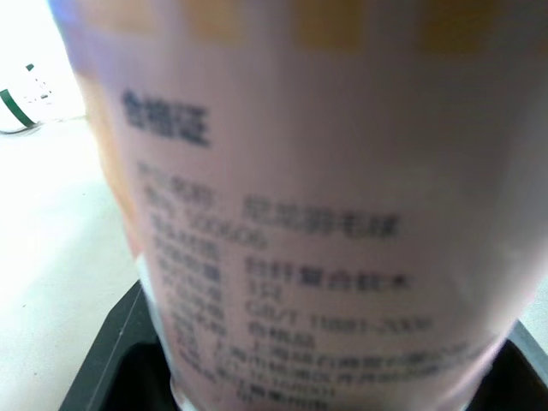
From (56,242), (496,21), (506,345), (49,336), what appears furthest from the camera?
(56,242)

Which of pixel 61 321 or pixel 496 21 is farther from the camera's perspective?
pixel 61 321

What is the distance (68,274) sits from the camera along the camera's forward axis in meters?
0.12

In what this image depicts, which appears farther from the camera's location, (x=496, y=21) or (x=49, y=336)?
(x=49, y=336)

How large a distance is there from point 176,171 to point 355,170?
0.087 feet

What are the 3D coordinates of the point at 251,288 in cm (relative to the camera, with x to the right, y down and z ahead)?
(-0.3, 1.4, 5.4)

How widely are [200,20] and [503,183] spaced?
0.158 ft

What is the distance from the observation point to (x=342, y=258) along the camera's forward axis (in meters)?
0.05

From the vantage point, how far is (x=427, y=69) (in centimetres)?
4.1

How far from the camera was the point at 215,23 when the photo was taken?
0.04 metres

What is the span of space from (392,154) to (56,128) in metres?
0.22

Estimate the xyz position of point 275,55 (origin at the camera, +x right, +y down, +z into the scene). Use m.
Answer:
(0.000, -0.019, 0.043)

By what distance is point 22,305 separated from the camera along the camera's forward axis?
10.5 centimetres

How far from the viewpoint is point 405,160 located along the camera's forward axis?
45mm

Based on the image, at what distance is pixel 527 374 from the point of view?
2.25 inches

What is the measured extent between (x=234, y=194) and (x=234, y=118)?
0.43 inches

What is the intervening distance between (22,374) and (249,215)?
0.09 m

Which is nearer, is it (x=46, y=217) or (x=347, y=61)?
(x=347, y=61)

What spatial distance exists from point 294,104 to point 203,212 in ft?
0.07

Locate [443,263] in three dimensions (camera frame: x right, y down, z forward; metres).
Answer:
(0.026, 0.009, 0.051)

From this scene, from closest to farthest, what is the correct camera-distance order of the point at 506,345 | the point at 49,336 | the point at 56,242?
the point at 506,345 < the point at 49,336 < the point at 56,242

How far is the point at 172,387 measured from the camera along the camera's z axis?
0.225 ft

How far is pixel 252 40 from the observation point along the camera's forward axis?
4.3 centimetres
